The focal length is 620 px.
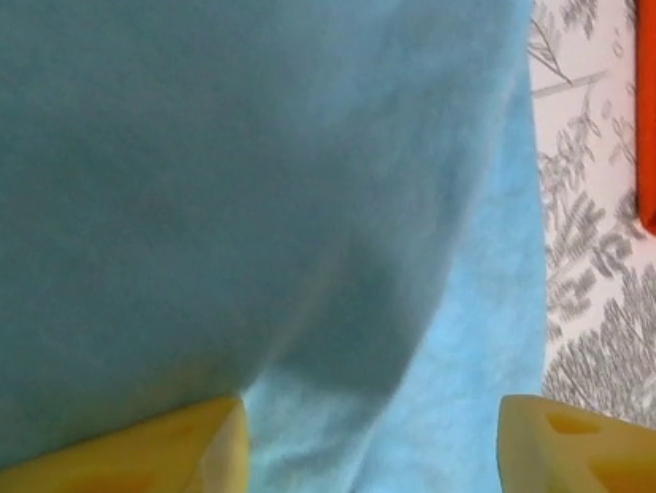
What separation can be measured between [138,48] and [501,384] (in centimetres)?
11.8

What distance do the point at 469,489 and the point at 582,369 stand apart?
0.065 metres

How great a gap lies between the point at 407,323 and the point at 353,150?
36mm

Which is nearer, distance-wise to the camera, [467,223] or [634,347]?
[467,223]

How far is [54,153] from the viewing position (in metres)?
0.085

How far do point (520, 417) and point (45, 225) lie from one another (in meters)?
0.068

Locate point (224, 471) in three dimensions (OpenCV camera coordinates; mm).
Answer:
(-13, 29, 83)

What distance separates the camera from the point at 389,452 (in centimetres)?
13.8

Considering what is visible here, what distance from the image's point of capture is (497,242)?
0.499 feet

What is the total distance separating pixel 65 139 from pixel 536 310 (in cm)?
12.6

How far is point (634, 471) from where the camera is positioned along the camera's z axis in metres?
0.071

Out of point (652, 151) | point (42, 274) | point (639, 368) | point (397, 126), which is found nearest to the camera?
point (42, 274)

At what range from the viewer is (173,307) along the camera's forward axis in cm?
9.4

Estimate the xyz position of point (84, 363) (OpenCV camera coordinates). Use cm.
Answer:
(-3.3, 1.6, 8.8)

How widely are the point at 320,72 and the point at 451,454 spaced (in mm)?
95

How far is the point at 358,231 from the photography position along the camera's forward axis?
115 mm

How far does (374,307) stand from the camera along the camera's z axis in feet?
0.390

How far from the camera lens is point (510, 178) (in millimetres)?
154

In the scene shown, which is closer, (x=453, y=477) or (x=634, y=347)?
(x=453, y=477)

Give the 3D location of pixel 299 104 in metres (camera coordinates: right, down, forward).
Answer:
(-0.005, -0.025, 0.107)

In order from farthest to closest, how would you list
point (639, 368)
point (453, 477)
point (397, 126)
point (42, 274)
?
point (639, 368) → point (453, 477) → point (397, 126) → point (42, 274)

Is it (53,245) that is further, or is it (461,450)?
(461,450)

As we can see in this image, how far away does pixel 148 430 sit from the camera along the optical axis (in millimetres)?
82
